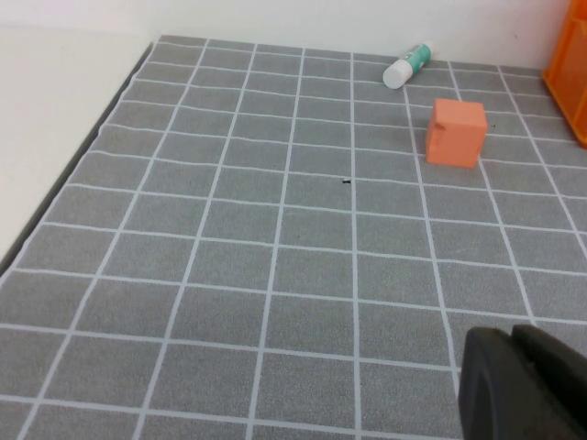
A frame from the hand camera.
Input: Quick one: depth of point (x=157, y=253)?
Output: 347 millimetres
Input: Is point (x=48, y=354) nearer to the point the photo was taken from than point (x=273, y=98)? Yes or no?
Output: yes
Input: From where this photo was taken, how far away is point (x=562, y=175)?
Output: 432 millimetres
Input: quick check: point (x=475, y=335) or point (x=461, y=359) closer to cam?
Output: point (x=475, y=335)
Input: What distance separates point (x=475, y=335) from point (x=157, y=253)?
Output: 267 millimetres
